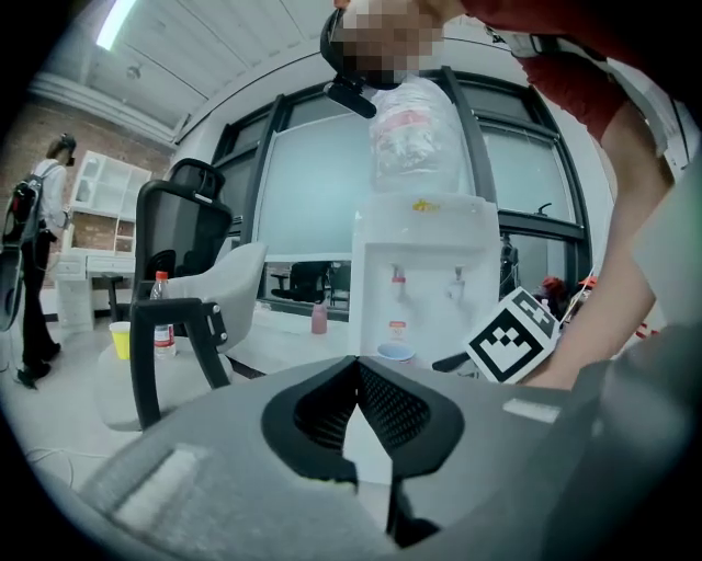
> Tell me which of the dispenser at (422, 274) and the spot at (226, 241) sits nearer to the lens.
the dispenser at (422, 274)
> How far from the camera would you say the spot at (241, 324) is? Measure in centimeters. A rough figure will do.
about 30cm
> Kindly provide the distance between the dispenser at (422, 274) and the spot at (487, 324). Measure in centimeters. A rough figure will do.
about 19cm
